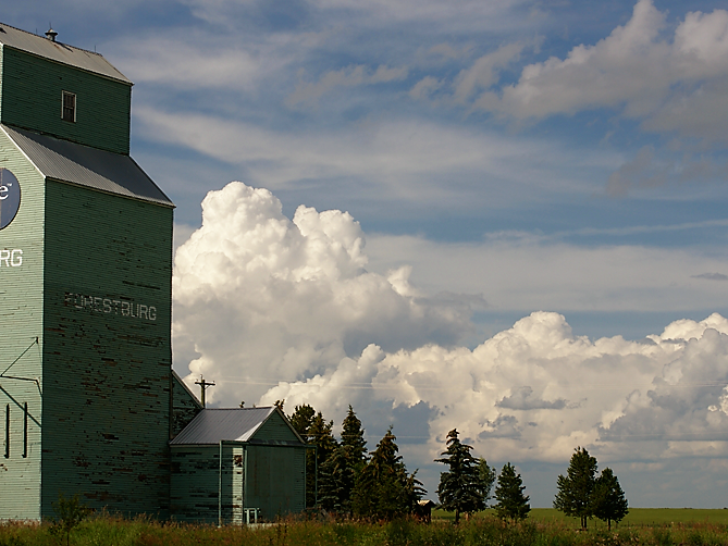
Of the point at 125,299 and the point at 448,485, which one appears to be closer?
the point at 125,299

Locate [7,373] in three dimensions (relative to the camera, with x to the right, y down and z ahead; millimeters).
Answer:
(-13967, 3939, 39235)

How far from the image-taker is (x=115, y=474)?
41780mm

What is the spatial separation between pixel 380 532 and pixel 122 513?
1651 cm

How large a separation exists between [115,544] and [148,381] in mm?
16016

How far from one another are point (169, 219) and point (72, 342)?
27.0 ft

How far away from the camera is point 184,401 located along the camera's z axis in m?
46.6

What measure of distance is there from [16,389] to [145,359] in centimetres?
647

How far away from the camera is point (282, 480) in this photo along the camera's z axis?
145ft

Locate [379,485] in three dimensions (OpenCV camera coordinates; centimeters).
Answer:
(89, 1252, 5927)

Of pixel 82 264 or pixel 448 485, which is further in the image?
pixel 448 485

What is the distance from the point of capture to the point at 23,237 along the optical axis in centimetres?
3996

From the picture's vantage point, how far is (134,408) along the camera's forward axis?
43286mm

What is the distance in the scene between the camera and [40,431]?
38.6 metres

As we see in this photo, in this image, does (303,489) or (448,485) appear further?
(448,485)

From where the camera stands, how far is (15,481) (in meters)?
38.6

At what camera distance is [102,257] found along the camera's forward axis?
42365 millimetres

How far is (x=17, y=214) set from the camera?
132 ft

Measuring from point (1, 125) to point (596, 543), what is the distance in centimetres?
2906

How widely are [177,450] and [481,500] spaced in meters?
36.2

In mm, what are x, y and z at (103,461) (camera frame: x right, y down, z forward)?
(-10695, 7763, 41276)
